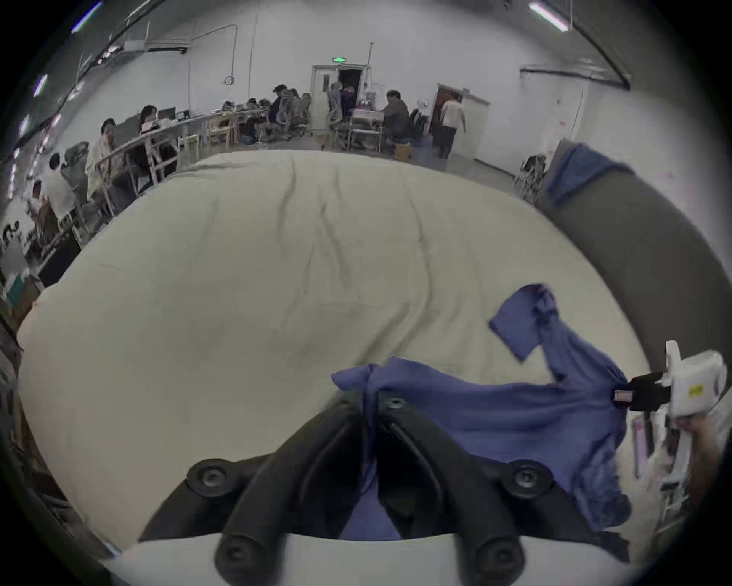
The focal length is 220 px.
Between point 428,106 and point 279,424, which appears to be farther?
point 428,106

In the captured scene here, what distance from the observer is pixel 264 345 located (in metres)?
0.239

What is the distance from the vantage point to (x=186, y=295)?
261 millimetres

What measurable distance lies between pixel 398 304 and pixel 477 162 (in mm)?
7708

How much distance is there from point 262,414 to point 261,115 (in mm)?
5016

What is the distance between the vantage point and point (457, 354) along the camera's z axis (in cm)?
27.0

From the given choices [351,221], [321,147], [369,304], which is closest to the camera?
[369,304]

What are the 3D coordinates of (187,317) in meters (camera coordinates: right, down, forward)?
(-0.252, 0.034, 0.238)

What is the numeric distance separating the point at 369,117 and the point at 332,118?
75.8 cm

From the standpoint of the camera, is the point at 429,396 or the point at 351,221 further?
the point at 351,221

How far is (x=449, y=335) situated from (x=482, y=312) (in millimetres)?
92

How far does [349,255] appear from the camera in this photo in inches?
14.68

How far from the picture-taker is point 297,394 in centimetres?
20.7

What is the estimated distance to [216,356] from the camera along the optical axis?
8.46 inches

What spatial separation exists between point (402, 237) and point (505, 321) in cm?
26.0

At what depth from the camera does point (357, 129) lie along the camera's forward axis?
2682mm

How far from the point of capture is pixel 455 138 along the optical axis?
520.5cm

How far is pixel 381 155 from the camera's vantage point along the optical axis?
125.91 inches

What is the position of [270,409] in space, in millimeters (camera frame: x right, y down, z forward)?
(-99, 120, 190)

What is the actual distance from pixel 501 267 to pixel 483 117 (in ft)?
24.463

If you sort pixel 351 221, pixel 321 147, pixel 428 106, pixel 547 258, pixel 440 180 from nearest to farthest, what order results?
1. pixel 351 221
2. pixel 547 258
3. pixel 440 180
4. pixel 321 147
5. pixel 428 106

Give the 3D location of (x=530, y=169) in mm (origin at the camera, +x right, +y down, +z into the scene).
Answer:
(4410, -3328, 4095)

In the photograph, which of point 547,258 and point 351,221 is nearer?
point 351,221
